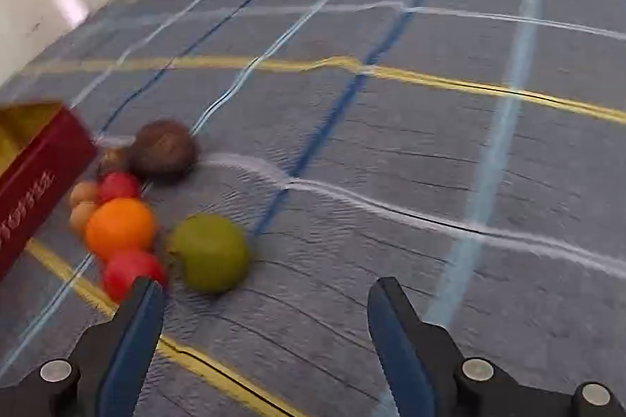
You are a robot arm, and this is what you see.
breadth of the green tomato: 0.039 metres
